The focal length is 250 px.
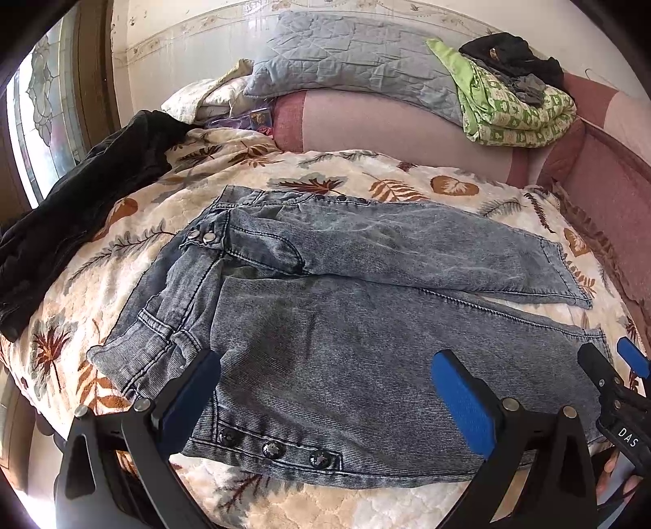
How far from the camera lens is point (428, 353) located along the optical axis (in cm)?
20.2

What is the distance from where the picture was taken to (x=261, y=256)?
0.253m

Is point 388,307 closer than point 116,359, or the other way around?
point 116,359

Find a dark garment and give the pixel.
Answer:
[73, 212]

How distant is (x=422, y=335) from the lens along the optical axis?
216 millimetres

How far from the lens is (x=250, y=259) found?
25.6 centimetres

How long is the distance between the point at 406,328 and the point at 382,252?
0.082 metres

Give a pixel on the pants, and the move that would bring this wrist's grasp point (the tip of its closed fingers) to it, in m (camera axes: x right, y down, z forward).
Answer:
(366, 326), offset (0.038, 0.006, 0.088)

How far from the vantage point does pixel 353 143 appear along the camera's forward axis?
23.16 inches

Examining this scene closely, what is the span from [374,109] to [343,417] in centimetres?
67.5

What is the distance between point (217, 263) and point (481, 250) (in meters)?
0.326

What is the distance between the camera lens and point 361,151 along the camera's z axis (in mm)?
574

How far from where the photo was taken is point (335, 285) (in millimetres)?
250

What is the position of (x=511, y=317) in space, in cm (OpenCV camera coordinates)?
(21.7, 4.4, 22.8)

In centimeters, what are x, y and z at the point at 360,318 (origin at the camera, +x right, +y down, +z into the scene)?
(3.3, 3.5, 22.4)

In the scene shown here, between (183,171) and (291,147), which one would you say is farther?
(291,147)

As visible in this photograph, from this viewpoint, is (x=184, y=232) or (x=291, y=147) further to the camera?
(x=291, y=147)

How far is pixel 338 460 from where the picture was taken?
13.5cm

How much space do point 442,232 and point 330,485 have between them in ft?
1.050
